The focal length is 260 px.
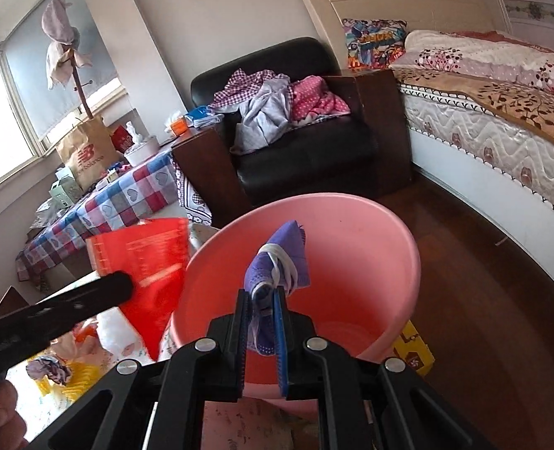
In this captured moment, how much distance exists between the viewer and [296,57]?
3.813 ft

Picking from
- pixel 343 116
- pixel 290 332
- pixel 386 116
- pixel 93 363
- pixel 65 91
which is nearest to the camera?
pixel 290 332

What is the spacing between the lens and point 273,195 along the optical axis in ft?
3.119

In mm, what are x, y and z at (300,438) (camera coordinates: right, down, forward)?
(56, 433, 387)

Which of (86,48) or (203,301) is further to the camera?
(86,48)

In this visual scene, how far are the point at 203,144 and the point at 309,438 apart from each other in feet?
2.988

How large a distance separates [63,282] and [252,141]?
4.300 ft

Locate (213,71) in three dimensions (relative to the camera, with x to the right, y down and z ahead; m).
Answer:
(-0.332, -0.845, 1.193)

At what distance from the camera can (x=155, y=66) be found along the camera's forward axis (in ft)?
3.714

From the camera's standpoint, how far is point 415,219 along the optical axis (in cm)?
87.3

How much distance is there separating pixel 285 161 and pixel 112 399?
91.0cm

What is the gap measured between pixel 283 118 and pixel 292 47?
603 millimetres

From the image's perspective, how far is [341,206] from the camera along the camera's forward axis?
0.271 m

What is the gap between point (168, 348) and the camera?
0.211 metres

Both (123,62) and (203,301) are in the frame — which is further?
(123,62)

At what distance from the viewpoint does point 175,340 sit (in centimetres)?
17.4

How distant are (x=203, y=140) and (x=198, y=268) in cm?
68.7

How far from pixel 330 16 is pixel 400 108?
0.779 meters

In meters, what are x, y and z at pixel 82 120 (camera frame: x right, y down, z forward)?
(-1.295, -0.721, 1.250)

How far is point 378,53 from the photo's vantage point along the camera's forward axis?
1049mm

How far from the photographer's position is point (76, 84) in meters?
0.996

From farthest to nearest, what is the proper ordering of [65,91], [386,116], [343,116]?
1. [65,91]
2. [343,116]
3. [386,116]
